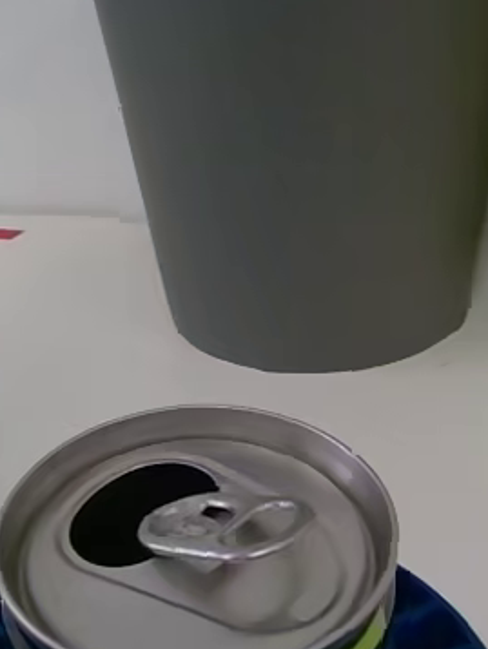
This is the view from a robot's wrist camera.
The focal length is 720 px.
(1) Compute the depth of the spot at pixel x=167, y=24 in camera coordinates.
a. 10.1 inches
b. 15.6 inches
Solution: a. 10.1 inches
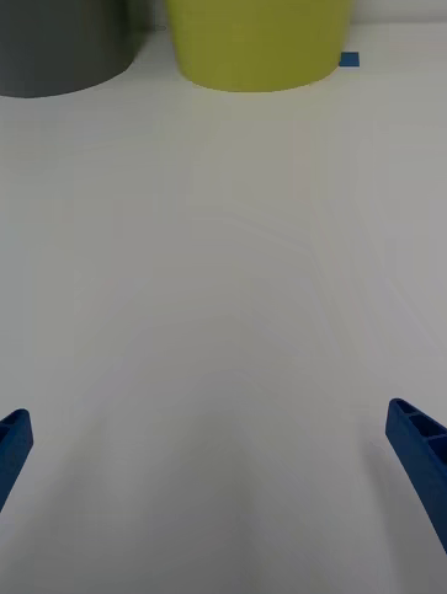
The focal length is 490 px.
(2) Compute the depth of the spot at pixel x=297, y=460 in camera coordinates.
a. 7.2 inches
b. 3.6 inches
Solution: a. 7.2 inches
